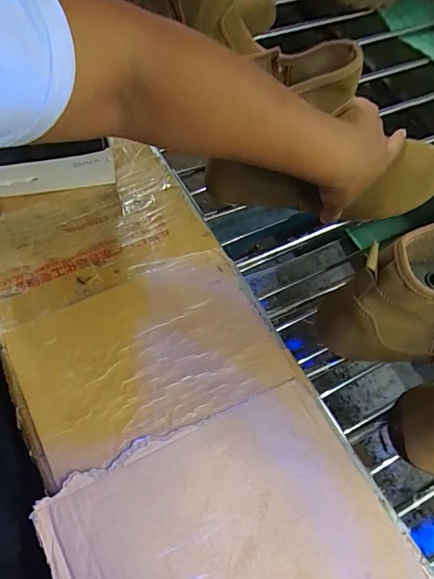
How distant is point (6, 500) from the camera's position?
368mm

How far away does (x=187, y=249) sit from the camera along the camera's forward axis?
0.432 metres

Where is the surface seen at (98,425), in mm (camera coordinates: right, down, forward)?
(-99, 112, 325)

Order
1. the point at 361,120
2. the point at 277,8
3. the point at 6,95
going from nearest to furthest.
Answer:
the point at 6,95 → the point at 361,120 → the point at 277,8

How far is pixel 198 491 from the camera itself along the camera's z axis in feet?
1.040

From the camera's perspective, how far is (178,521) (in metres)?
0.303

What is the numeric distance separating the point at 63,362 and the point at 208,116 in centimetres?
23.2

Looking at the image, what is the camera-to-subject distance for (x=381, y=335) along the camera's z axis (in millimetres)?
377

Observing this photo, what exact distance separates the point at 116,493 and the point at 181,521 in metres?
0.054

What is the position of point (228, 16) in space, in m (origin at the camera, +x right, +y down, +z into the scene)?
(0.009, -0.306, 0.505)

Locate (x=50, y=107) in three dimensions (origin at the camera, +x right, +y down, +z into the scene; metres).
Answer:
(-0.097, -0.104, 0.239)

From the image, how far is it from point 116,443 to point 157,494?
0.167ft

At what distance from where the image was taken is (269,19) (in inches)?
28.32

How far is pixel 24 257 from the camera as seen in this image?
1.289 ft

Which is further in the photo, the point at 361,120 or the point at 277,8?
the point at 277,8

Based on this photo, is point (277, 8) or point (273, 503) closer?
point (273, 503)

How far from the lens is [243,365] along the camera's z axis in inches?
14.81

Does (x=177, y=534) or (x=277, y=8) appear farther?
(x=277, y=8)

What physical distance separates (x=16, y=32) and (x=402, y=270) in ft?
0.939

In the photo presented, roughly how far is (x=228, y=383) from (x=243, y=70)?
243mm

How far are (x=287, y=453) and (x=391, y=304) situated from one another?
0.145m

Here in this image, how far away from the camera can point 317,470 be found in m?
0.337

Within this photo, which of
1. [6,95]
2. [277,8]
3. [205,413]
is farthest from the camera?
[277,8]
